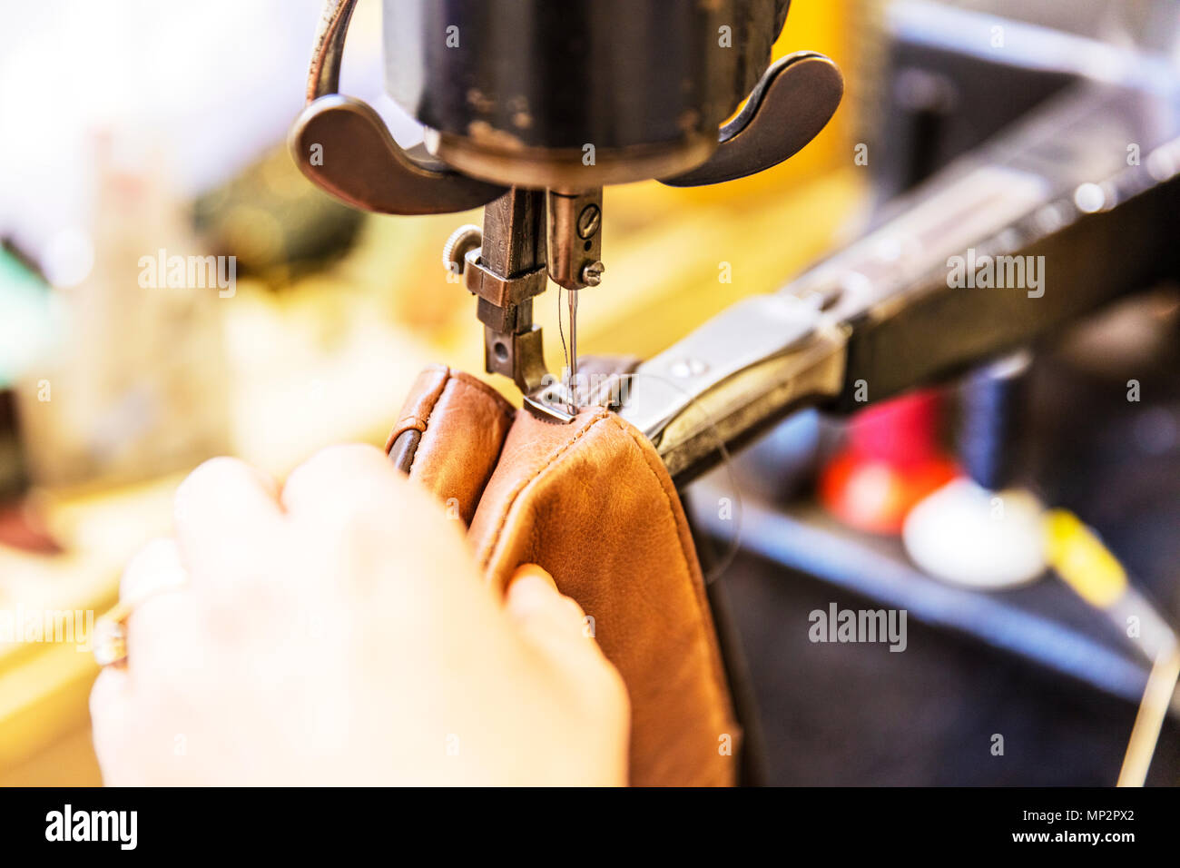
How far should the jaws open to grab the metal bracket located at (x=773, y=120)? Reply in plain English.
roughly 1.6 centimeters
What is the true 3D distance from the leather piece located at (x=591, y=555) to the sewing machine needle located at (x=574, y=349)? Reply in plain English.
Estimated: 5.0 centimeters.
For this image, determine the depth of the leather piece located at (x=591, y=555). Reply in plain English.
Close to 38.2 centimeters.
